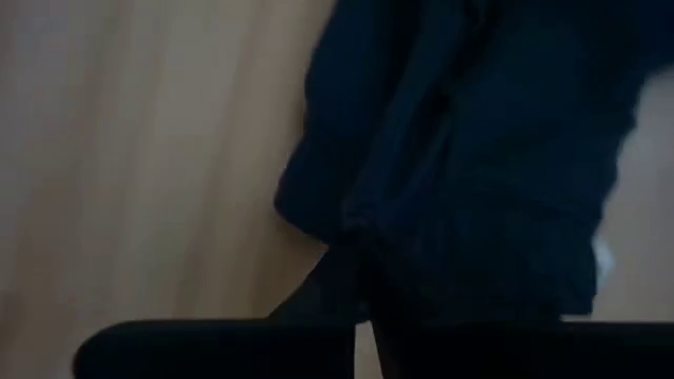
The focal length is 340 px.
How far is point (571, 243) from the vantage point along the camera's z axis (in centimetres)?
17.1

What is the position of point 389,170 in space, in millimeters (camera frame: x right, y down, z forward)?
(21, -10, 145)

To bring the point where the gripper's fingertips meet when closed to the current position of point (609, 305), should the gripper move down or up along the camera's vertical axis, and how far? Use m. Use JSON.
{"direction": "down", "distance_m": 0.043}

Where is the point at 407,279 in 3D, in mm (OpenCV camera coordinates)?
(15, 19, 74)

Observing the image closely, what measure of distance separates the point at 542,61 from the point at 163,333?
8.21 inches

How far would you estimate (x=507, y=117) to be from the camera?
0.554ft

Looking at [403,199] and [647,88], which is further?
[647,88]

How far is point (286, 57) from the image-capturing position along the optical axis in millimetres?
162

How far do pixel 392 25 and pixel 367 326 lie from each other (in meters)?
0.142

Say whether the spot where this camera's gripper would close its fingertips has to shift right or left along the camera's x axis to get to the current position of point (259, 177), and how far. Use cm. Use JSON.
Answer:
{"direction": "left", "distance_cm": 4.6}

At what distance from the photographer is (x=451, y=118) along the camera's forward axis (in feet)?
0.522

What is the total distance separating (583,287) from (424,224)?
93 mm

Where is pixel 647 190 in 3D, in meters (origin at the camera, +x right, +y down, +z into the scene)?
(0.182, -0.002, 0.200)

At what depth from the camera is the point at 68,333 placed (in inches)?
5.15

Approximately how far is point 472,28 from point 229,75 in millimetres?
122

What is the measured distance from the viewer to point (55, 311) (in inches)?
5.14

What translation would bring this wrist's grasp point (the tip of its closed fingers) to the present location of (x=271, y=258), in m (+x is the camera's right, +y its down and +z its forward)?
(-0.040, 0.010, 0.040)

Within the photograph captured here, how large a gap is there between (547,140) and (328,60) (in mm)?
119

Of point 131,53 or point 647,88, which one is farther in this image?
point 647,88

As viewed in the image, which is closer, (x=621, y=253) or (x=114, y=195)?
(x=114, y=195)

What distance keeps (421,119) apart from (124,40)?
0.136m

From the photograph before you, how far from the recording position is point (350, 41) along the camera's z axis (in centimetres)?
16.0

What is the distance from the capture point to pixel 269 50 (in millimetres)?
160

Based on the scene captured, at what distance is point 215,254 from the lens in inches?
5.72

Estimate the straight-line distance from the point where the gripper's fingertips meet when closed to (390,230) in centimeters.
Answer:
3.8
